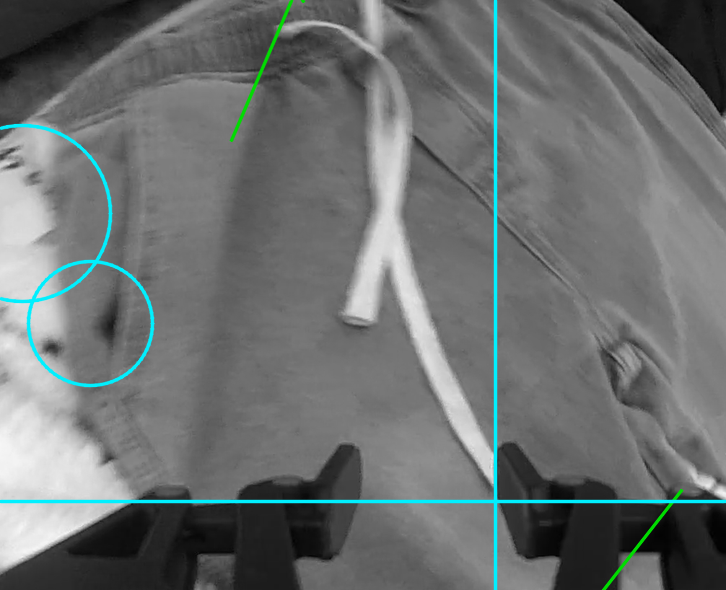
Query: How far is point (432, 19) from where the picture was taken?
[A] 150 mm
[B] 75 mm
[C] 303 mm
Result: C
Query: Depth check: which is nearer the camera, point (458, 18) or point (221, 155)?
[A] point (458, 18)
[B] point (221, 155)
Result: B
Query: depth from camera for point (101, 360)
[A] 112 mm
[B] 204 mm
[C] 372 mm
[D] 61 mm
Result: B
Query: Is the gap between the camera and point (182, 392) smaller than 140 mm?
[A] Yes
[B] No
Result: B
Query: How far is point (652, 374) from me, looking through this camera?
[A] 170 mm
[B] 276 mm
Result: B
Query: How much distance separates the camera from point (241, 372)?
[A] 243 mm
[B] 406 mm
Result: A
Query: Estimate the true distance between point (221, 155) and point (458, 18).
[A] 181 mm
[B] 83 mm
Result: A
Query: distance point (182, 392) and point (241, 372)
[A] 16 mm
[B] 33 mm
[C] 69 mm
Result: B
